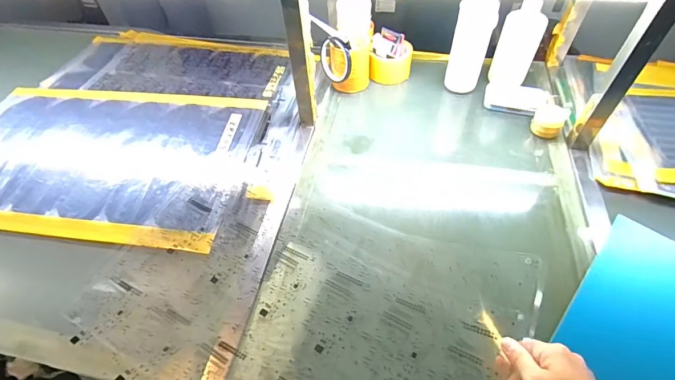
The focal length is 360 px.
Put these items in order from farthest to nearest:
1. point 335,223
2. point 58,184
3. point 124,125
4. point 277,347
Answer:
point 124,125
point 58,184
point 335,223
point 277,347

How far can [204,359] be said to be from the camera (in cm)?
44.9

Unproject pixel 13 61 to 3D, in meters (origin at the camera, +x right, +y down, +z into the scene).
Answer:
(-1.033, -0.408, 1.135)

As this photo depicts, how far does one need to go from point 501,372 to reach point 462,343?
0.165 feet

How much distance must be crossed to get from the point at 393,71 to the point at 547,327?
549mm

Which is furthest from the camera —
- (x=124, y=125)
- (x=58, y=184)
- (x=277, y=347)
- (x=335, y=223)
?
(x=124, y=125)

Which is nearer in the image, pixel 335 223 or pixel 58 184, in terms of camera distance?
pixel 335 223

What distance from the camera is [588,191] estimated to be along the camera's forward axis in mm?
582

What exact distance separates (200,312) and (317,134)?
1.241ft

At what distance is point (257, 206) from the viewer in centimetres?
59.0

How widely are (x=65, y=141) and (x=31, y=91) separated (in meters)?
0.21

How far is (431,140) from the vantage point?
2.261 feet

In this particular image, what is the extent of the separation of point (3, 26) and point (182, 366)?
49.89 inches

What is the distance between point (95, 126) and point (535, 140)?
2.815 feet

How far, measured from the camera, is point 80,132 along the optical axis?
717 mm

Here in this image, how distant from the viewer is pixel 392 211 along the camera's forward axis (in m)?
0.59

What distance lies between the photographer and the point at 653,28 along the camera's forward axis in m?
0.46

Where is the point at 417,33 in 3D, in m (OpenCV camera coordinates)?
(0.195, -0.380, 0.867)

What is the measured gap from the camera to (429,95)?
770 millimetres

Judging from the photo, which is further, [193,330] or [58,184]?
[58,184]

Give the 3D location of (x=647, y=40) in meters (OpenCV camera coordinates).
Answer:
(0.413, -0.199, 0.474)

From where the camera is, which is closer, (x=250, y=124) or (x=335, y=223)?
(x=335, y=223)

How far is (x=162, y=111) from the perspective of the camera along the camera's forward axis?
0.73 meters
